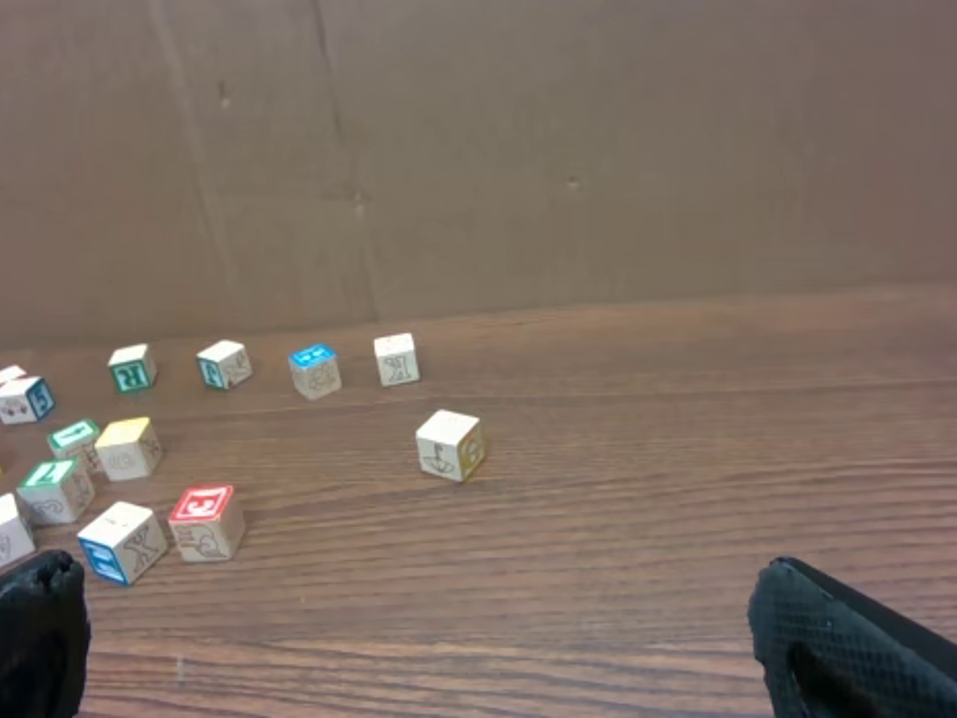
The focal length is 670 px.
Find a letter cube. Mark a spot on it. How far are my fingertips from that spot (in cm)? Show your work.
Where the fingertips would meet: pixel (433, 590), depth ≈ 9.5 cm
Letter cube: pixel (122, 540), depth ≈ 36.0 cm
Ahead = object depth - fingertip depth = 36.0 - 9.5 = 26.5 cm
Right of the fingertips ≈ -16.9 cm
Down from the fingertips ≈ 7.1 cm
Distance = √(ahead² + right² + down²) = √(26.5² + (-16.9)² + 7.1²) = 32.2 cm
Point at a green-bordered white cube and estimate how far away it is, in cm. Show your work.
Pixel: (54, 492)
Edges: (43, 464), (70, 522)
Apparent size = √((70 - 43)² + (522 - 464)²) = 64 px
Real size ≈ 4.1 cm
Distance from the camera = focal length × real size / apparent size = 670 × 4.1 / 64 = 42.9 cm
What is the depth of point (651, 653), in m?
0.282
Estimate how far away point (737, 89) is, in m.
0.520
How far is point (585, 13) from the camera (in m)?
0.510
